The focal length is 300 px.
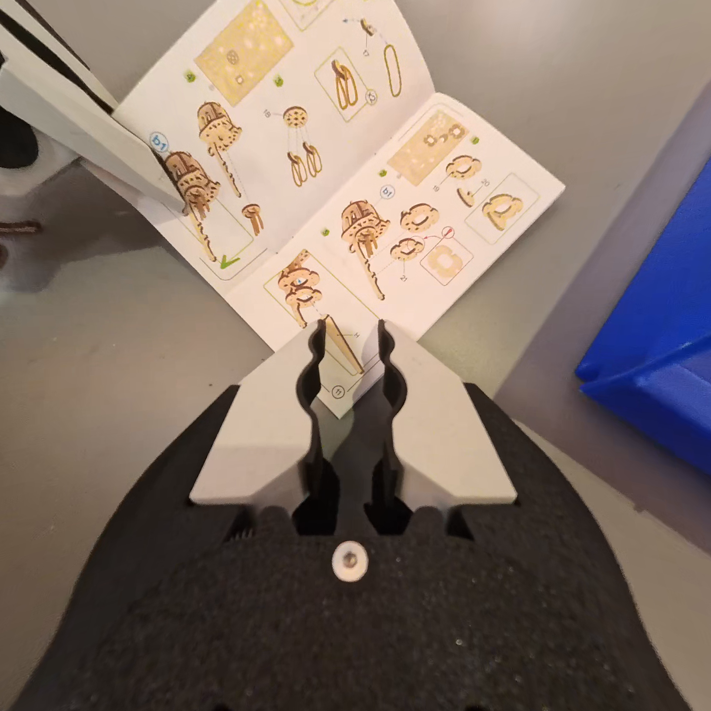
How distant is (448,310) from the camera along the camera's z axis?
0.513ft

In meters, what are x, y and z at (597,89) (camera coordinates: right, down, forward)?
(0.151, -0.166, 0.186)

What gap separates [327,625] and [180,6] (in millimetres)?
354

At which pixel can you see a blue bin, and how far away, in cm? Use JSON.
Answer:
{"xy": [661, 327], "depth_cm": 10.0}

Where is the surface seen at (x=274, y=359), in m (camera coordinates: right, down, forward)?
(-0.029, 0.002, 0.106)

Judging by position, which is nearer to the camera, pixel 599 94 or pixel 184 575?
pixel 184 575

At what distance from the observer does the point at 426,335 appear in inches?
6.06

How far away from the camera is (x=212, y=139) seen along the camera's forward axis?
0.142 metres

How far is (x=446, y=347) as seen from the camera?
15.2 centimetres

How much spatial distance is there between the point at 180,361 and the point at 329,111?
149 mm

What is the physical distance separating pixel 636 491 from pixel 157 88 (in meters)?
0.279

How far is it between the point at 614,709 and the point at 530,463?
3.9 cm

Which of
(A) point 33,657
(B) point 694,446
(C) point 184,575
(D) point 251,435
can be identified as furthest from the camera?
(A) point 33,657

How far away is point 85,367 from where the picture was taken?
0.154 meters

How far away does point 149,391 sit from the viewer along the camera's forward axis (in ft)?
0.494

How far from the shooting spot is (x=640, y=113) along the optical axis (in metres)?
0.181

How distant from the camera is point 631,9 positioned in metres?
0.200

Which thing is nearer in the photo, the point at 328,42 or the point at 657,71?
the point at 328,42
